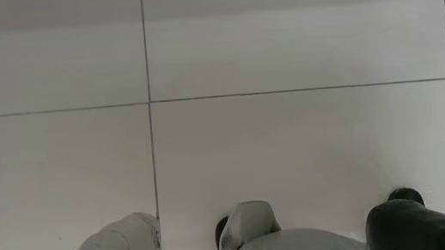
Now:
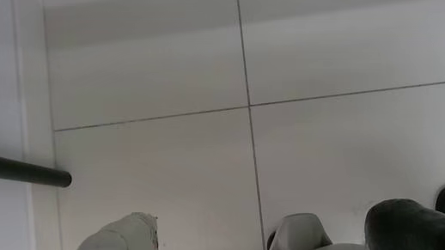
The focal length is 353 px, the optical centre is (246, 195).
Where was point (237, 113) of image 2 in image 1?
[137, 109]
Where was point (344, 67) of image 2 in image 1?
[241, 68]
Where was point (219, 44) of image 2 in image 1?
[121, 41]
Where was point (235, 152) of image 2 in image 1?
[135, 147]
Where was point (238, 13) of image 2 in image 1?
[141, 11]
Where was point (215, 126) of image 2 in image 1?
[115, 122]
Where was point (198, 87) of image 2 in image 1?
[99, 82]
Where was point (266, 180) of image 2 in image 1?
[165, 176]
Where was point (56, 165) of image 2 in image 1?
out of view
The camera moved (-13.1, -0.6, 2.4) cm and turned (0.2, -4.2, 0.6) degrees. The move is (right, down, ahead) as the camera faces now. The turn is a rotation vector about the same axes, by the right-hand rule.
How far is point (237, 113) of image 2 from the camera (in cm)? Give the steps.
In image 1: (137, 109)
Lens distortion: small
Corrected for the turn = (137, 109) rotated by (-0.2, 4.2, -0.6) degrees = (164, 113)
Parallax in x = 164 − 237 = -73 px
Pixels from centre = 164 − 246 = -82 px
Depth = (focal length × move right − pixels from centre × move ahead) / parallax = (353 × (-13.1) − (-82) × 2.4) / (-73) = (-4624.3 − (-196.8)) / (-73) = -4427.5 / (-73) = 60.7 cm
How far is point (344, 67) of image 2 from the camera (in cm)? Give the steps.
In image 1: (241, 68)
Lens distortion: small
Corrected for the turn = (241, 68) rotated by (-0.2, 4.2, -0.6) degrees = (266, 69)
Parallax in x = 266 − 344 = -78 px
Pixels from centre = 266 − 246 = 20 px
Depth = (focal length × move right − pixels from centre × move ahead) / parallax = (353 × (-13.1) − 20 × 2.4) / (-78) = (-4624.3 − 48) / (-78) = -4672.3 / (-78) = 59.9 cm
